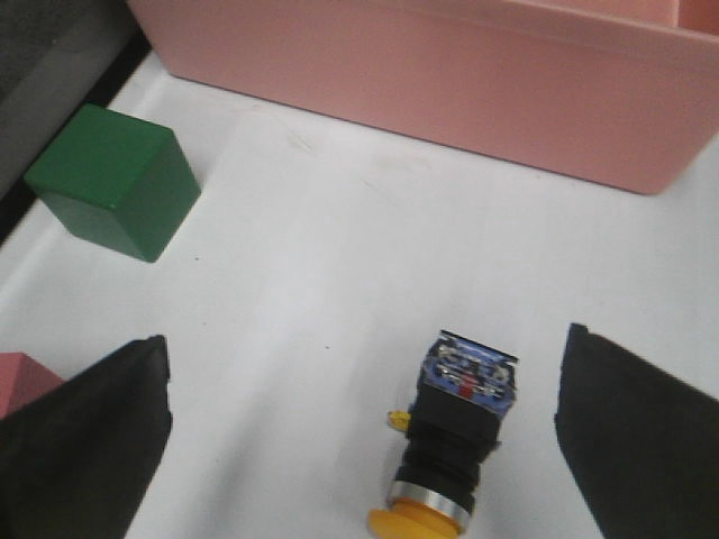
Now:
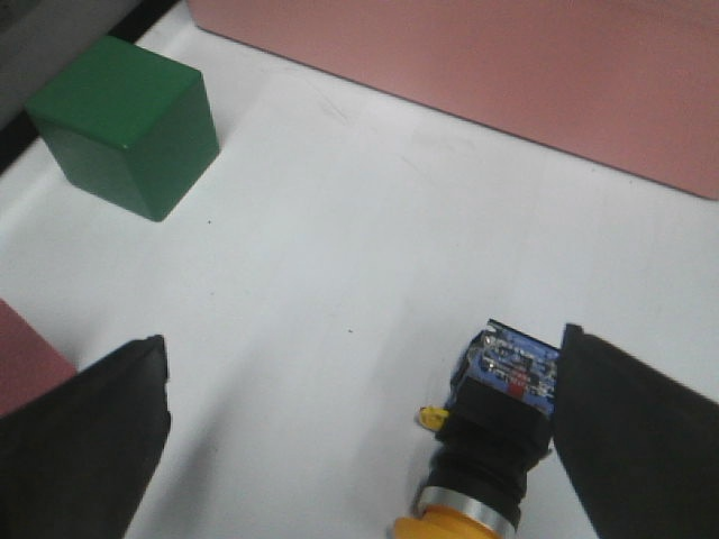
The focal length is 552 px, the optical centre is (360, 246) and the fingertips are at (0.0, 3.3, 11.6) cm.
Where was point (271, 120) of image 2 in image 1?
[244, 159]
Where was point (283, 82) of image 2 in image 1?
[253, 120]
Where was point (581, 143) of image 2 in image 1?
[525, 153]
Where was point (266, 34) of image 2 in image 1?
[234, 76]
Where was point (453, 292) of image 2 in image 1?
[416, 305]
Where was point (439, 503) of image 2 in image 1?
[404, 496]
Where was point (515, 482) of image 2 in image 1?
[467, 473]
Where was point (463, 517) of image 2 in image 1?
[424, 507]
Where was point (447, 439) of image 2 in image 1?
[412, 438]
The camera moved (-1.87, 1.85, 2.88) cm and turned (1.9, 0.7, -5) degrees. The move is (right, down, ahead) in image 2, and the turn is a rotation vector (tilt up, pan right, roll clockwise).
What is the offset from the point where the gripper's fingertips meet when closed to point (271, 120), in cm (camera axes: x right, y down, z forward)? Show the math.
Match in image 1: (244, 159)
Lens distortion: small
Corrected for the turn = (244, 159) rotated by (-1.9, -0.7, 5) degrees = (245, 167)
Parallax in y = 167 − 120 = 47 px
Pixels from centre = 167 − 246 = -79 px
Depth = (focal length × move down − pixels from centre × move ahead) / parallax = (552 × 1.85 − (-79) × 2.88) / 47 = (1021.2 − (-227.52)) / 47 = 1248.72 / 47 = 26.6 cm
Right of the camera = (x − centre x) × depth / focal length = (271 − 360) × 26.6 / 552 = -4.3 cm
Down from the camera = (y − centre y) × depth / focal length = (120 − 246) × 26.6 / 552 = -6.1 cm
From the fingertips = (right, down, depth) − fingertips = (-4.3, -6.1, 26.6) − (0.0, 3.3, 11.6) = (-4.3, -9.4, 15.0) cm
Between the fingers? no
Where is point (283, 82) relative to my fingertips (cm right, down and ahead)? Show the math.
Match in image 1: (253, 120)
Lens distortion: small
Corrected for the turn = (253, 120) rotated by (-1.9, -0.7, 5) degrees = (257, 130)
Parallax in y = 130 − 82 = 48 px
Pixels from centre = 130 − 246 = -116 px
Depth = (focal length × move down − pixels from centre × move ahead) / parallax = (552 × 1.85 − (-116) × 2.88) / 48 = (1021.2 − (-334.08)) / 48 = 1355.28 / 48 = 28.2 cm
Right of the camera = (x − centre x) × depth / focal length = (283 − 360) × 28.2 / 552 = -3.9 cm
Down from the camera = (y − centre y) × depth / focal length = (82 − 246) × 28.2 / 552 = -8.4 cm
From the fingertips = (right, down, depth) − fingertips = (-3.9, -8.4, 28.2) − (0.0, 3.3, 11.6) = (-3.9, -11.7, 16.6) cm
Between the fingers? no
